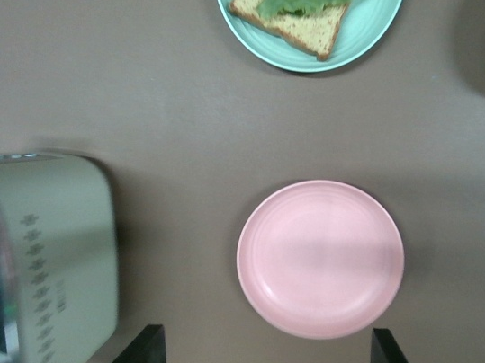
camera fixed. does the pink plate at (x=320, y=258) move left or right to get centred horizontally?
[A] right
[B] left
[B] left
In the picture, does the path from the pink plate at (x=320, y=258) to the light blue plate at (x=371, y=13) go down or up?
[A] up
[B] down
[A] up
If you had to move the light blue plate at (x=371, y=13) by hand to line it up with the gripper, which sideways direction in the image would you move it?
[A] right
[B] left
[B] left
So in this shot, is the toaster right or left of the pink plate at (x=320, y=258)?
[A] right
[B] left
[B] left
